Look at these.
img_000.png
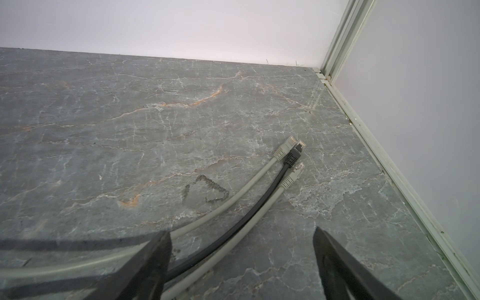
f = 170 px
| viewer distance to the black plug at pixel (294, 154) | 21.5 cm |
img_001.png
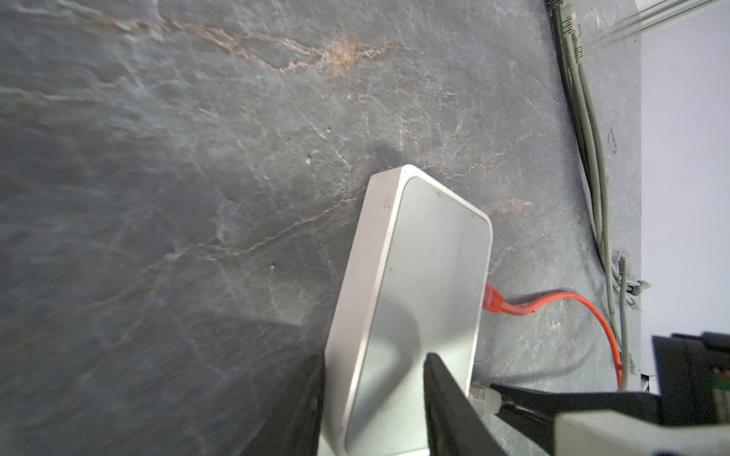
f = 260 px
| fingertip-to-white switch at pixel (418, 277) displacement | Right by 2.1 cm, up by 2.5 cm, forward by 2.1 cm |
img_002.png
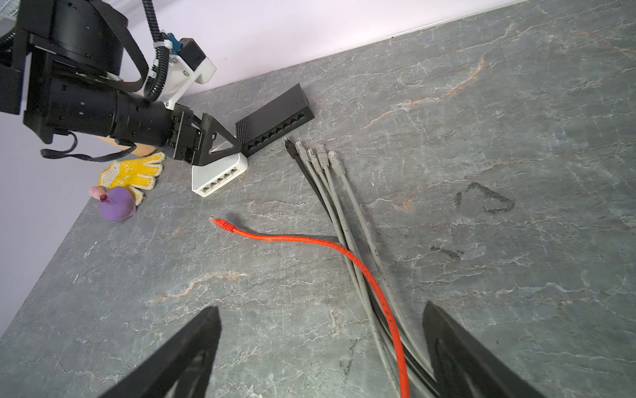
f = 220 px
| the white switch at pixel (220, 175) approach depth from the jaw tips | 29.1 cm |
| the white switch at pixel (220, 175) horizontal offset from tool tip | Left by 16.7 cm |
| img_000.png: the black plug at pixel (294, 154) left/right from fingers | Right by 6.9 cm |
